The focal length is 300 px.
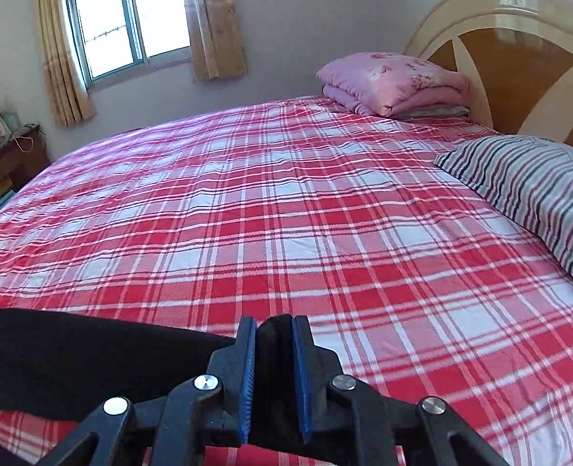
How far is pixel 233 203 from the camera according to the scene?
53.0 centimetres

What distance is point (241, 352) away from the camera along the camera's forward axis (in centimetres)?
9.2

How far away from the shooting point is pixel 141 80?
1.860m

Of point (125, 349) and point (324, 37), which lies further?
point (324, 37)

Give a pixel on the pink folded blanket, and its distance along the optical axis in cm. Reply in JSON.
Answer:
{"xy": [392, 82], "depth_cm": 81.7}

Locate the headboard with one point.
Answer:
[533,53]

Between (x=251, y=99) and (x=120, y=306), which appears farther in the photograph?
(x=251, y=99)

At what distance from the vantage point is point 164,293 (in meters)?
0.360

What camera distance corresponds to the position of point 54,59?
1491 mm

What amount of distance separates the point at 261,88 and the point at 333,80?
39.41 inches

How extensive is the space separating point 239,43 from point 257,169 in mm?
1587

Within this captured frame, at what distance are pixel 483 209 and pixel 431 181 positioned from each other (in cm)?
12.0

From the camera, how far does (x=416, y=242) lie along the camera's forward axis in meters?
0.386

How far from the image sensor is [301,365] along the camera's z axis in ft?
0.278

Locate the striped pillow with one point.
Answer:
(558, 202)

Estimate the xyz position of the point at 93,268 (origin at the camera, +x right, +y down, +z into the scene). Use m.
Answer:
(-0.319, 0.056, 0.416)

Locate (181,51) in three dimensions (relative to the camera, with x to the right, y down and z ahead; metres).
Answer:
(-0.747, -1.345, 1.789)

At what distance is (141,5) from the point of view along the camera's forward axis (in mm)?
1569

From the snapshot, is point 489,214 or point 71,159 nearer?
point 489,214

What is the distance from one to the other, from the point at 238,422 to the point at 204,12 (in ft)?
7.059
